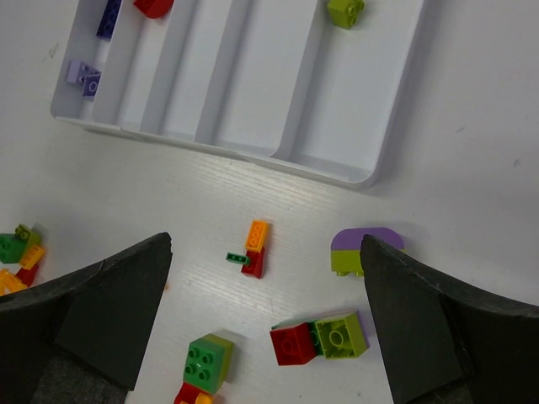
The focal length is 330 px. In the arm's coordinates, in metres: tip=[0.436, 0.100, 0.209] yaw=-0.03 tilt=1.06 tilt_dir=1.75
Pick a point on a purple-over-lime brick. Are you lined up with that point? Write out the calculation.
Purple-over-lime brick: at (346, 243)
Going straight down, the gripper lands at: (334, 245)
Gap right in the image ≈ 0.011 m
Gap up in the image ≈ 0.001 m
Image right, in the arm's axes = (cos(yaw), sin(yaw)) = (cos(-0.03), sin(-0.03)) = (1.000, -0.030)
Image up, in the arm's axes = (-sin(yaw), cos(yaw)) = (0.030, 1.000)
Move = gap right × image right + gap up × image up = 0.011 × (1.000, -0.030) + 0.001 × (0.030, 1.000) = (0.011, 0.001) m
Target = tip + move = (0.436, 0.100) + (0.011, 0.001) = (0.447, 0.101) m
Distance to move = √(0.011² + 0.001²) = 0.011 m
Lined up (within 0.02 m)? 0.011 < 0.02, so yes
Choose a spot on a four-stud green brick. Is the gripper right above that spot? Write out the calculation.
Four-stud green brick: at (209, 362)
Going straight down, the gripper lands at: (334, 245)
Gap right in the image ≈ -0.123 m
Gap up in the image ≈ -0.114 m
Image right, in the arm's axes = (cos(yaw), sin(yaw)) = (cos(-0.03), sin(-0.03)) = (1.000, -0.030)
Image up, in the arm's axes = (-sin(yaw), cos(yaw)) = (0.030, 1.000)
Move = gap right × image right + gap up × image up = -0.123 × (1.000, -0.030) + (-0.114) × (0.030, 1.000) = (-0.126, -0.110) m
Target = tip + move = (0.436, 0.100) + (-0.126, -0.110) = (0.310, -0.010) m
Distance to move = √((-0.126)² + (-0.110)²) = 0.167 m
Lined up (within 0.02 m)? 0.167 ≥ 0.02, so no
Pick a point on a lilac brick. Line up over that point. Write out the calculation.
Lilac brick: at (84, 74)
Going straight down, the gripper lands at: (334, 245)
Gap right in the image ≈ -0.337 m
Gap up in the image ≈ 0.231 m
Image right, in the arm's axes = (cos(yaw), sin(yaw)) = (cos(-0.03), sin(-0.03)) = (1.000, -0.030)
Image up, in the arm's axes = (-sin(yaw), cos(yaw)) = (0.030, 1.000)
Move = gap right × image right + gap up × image up = -0.337 × (1.000, -0.030) + 0.231 × (0.030, 1.000) = (-0.330, 0.241) m
Target = tip + move = (0.436, 0.100) + (-0.330, 0.241) = (0.106, 0.341) m
Distance to move = √((-0.330)² + 0.241²) = 0.409 m
Lined up before the move (within 0.02 m)? 0.409 ≥ 0.02, so no
